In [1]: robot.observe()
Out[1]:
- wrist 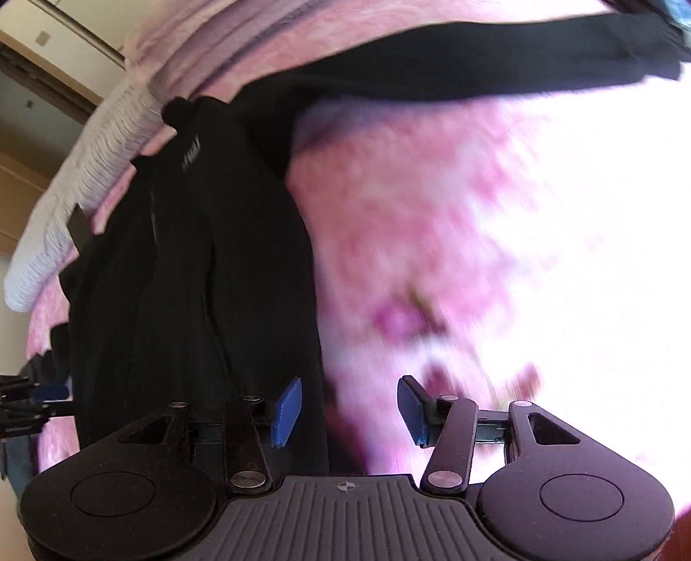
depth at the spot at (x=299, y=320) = 21.0 cm
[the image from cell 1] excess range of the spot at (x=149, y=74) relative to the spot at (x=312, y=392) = 34.6 cm
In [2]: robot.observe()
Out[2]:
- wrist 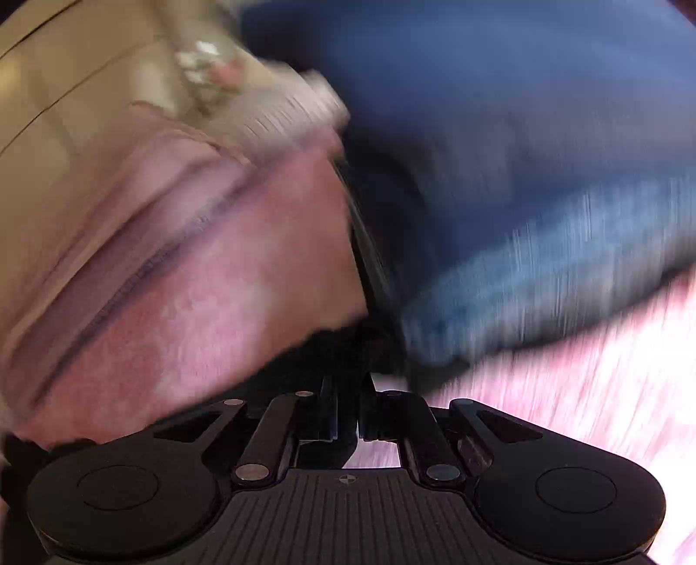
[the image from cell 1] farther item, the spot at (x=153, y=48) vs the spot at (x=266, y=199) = the spot at (x=153, y=48)
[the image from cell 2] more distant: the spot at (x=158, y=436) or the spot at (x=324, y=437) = the spot at (x=324, y=437)
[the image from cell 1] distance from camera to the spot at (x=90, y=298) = 40.6 cm
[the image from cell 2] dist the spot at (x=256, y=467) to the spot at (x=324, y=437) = 3.8 cm
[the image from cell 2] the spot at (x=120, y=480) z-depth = 4.8 cm
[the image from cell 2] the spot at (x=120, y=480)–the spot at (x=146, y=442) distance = 1.5 cm
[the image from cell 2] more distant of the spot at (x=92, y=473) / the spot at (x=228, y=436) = the spot at (x=228, y=436)
